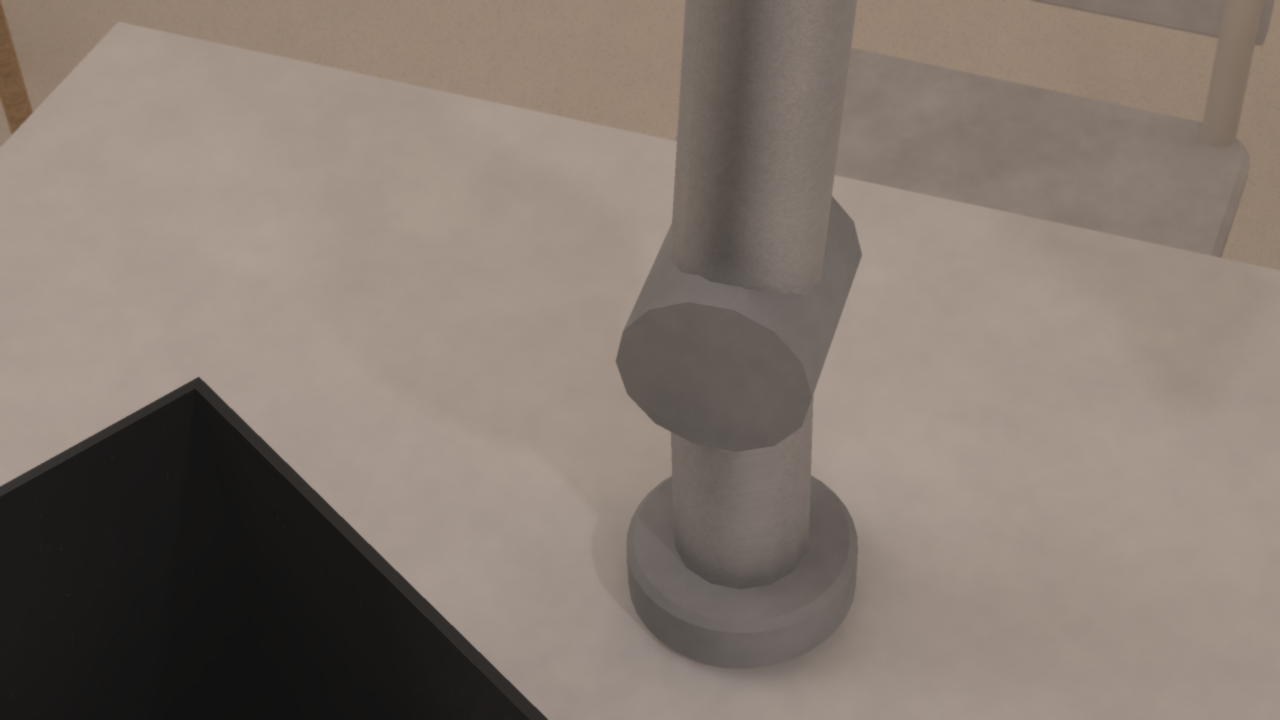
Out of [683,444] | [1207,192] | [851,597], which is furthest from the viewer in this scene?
[1207,192]

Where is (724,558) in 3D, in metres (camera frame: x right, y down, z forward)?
(0.040, 0.095, 1.026)

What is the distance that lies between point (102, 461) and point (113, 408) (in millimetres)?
331

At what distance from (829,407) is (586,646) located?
0.207 meters

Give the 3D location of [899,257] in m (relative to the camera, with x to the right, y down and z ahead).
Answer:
(0.152, -0.060, 1.260)

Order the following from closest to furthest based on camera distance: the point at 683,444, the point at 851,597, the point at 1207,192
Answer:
the point at 683,444
the point at 851,597
the point at 1207,192

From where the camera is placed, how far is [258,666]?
1.008 metres

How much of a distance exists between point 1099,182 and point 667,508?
0.733 metres

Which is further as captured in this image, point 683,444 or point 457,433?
point 457,433

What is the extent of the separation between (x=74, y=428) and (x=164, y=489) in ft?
0.988

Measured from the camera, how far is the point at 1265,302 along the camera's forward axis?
1.222m

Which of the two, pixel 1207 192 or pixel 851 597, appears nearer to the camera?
pixel 851 597

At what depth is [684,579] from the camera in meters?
1.045

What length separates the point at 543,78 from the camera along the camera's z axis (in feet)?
8.444

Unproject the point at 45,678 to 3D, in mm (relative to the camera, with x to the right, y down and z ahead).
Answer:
(-252, 135, 915)

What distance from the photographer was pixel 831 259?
94.2 centimetres

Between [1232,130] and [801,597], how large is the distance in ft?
2.723

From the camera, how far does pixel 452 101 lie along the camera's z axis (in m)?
1.381

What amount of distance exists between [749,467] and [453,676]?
0.226 meters

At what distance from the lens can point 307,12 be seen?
8.819 ft

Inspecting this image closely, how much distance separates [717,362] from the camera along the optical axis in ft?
3.004

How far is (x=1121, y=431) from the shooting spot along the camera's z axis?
1.154 m
